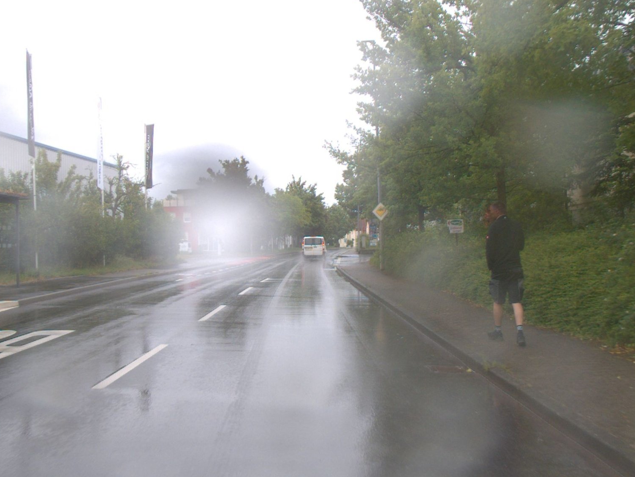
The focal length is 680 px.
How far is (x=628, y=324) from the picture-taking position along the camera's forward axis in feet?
27.5

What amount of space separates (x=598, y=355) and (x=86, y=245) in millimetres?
23930

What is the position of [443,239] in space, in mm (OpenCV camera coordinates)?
(4639, 54, 25322)

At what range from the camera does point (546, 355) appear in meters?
8.24

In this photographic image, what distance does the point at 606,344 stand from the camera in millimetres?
8845

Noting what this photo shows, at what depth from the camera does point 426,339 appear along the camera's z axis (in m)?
11.2

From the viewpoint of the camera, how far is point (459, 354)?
9213 mm

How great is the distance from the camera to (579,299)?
397 inches

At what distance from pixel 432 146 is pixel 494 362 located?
12206 millimetres

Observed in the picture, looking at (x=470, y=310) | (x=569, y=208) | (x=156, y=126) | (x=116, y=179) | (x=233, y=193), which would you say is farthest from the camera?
(x=233, y=193)

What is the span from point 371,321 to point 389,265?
342 cm

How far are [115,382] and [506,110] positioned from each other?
13.3 metres

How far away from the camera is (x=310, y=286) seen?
175 ft

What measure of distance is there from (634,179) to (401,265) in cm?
1030

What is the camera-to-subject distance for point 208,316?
13.5 m

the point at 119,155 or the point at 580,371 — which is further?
the point at 119,155

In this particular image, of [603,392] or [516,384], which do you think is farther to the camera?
[516,384]

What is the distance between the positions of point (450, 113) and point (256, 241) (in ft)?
182

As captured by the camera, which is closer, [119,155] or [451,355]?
[451,355]

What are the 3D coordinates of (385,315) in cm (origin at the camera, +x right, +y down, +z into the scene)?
(307, 331, 3111)

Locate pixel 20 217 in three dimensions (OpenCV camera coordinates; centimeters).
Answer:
(-872, -58, 1974)

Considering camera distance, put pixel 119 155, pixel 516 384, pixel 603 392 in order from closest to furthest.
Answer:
pixel 603 392
pixel 516 384
pixel 119 155

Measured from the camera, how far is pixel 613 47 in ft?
30.5
